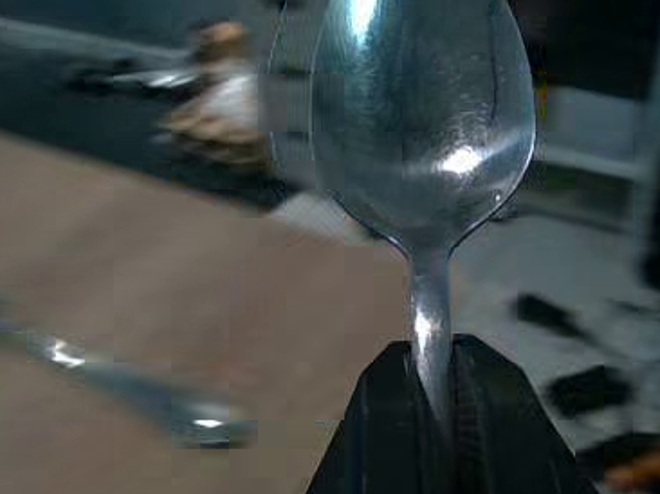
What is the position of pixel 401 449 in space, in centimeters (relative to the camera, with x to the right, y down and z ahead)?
(0.8, 2.1, 7.5)

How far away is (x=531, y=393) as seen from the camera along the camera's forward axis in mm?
86

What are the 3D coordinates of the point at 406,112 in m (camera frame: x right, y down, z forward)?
(0.013, -0.023, 0.124)

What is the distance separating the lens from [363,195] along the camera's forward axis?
12.6 centimetres

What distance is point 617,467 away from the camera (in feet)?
3.011

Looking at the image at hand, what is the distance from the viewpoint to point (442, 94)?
124 millimetres

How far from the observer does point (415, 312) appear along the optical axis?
0.355 feet

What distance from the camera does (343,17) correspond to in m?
0.128

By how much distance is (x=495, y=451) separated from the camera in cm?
7.5

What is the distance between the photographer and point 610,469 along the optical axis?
3.011 ft

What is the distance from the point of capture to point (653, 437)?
37.49 inches

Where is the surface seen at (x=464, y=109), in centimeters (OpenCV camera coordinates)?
(2.3, -2.3, 12.4)
